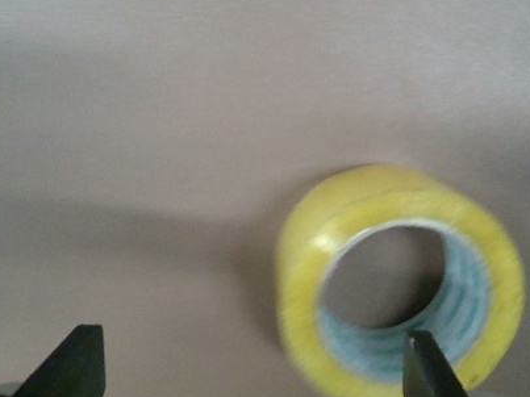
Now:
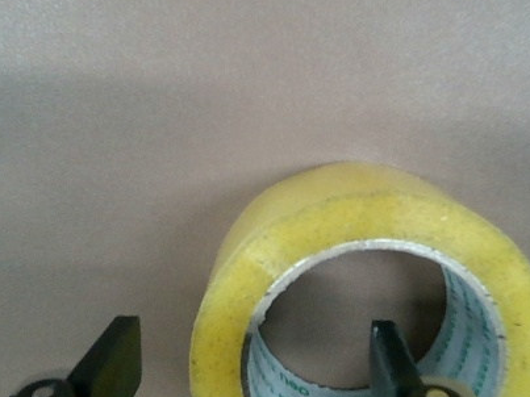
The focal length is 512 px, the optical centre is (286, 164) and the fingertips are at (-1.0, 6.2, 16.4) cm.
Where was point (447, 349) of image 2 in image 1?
[447, 298]
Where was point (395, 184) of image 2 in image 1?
[417, 183]
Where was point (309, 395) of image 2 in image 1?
[350, 329]
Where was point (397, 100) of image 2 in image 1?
[419, 118]
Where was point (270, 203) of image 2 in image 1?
[327, 197]
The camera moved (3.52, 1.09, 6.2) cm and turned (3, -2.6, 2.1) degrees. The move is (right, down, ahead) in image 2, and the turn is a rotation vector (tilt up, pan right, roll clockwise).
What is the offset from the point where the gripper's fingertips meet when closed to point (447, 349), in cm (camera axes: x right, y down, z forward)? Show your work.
Same point in image 1: (447, 298)
Lens distortion: small
Corrected for the turn = (447, 298) rotated by (-3, 2.6, -2.1) degrees = (481, 323)
Disparity in x = 481 - 447 = 34 px
Pixels from centre = 481 - 286 = 195 px
Depth = (focal length · move right - pixels from centre · move ahead) / disparity = (512 · 3.52 - 195 · 6.2) / 34 = (1802.24 - 1209) / 34 = 593.24 / 34 = 17.4 cm
Right of the camera = (x - centre x) · depth / focal length = (447 - 286) · 17.4 / 512 = 5.5 cm
Down from the camera = (y - centre y) · depth / focal length = (349 - 164) · 17.4 / 512 = 6.3 cm
From the fingertips = (right, down, depth) - fingertips = (5.5, 6.3, 17.4) - (-1.0, 6.2, 16.4) = (6.5, 0.1, 1.0) cm
Between the fingers? no
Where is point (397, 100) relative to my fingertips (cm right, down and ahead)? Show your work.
Same point in image 1: (419, 118)
Lens distortion: small
Corrected for the turn = (419, 118) rotated by (-3, 2.6, -2.1) degrees = (442, 139)
Disparity in x = 442 - 397 = 45 px
Pixels from centre = 442 - 286 = 156 px
Depth = (focal length · move right - pixels from centre · move ahead) / disparity = (512 · 3.52 - 156 · 6.2) / 45 = (1802.24 - 967.2) / 45 = 835.04 / 45 = 18.6 cm
Right of the camera = (x - centre x) · depth / focal length = (397 - 286) · 18.6 / 512 = 4.0 cm
Down from the camera = (y - centre y) · depth / focal length = (100 - 164) · 18.6 / 512 = -2.3 cm
From the fingertips = (right, down, depth) - fingertips = (4.0, -2.3, 18.6) - (-1.0, 6.2, 16.4) = (5.0, -8.5, 2.2) cm
Between the fingers? no
